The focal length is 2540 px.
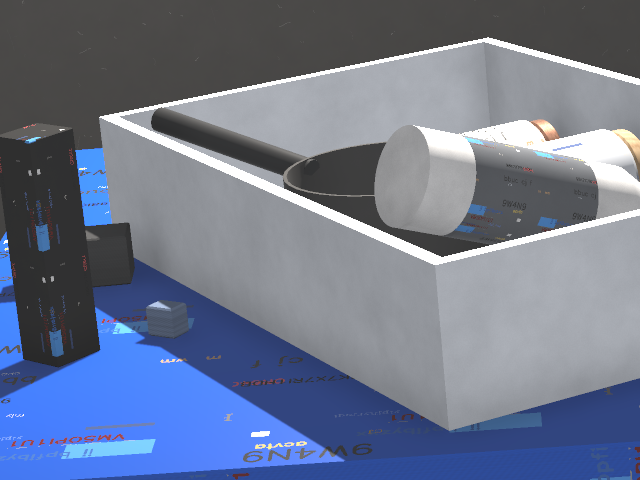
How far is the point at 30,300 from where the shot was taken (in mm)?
1964

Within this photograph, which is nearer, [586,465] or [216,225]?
[586,465]

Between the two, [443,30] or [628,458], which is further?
[443,30]

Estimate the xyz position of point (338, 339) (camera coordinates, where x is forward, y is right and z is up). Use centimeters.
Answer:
(188.6, 1.4, -7.4)

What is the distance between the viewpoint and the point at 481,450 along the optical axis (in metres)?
1.713

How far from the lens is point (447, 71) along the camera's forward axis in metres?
2.378

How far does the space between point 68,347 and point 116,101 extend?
2.625 meters

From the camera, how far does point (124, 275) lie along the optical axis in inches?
84.86

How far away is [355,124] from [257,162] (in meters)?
0.223

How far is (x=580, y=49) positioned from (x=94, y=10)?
0.909 meters

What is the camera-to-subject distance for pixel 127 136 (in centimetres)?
218.7

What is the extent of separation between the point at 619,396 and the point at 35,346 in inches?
18.56

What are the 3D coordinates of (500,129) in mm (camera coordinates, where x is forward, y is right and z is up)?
(2256, 160, 98)

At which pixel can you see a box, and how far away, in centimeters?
(47,244), 193.9 centimeters

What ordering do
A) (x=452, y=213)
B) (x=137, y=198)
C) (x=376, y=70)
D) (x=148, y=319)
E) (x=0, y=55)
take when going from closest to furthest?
(x=452, y=213), (x=148, y=319), (x=137, y=198), (x=376, y=70), (x=0, y=55)

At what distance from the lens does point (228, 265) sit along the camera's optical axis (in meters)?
2.046

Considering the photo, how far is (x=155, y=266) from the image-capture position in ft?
7.194

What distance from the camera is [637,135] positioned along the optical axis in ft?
7.166
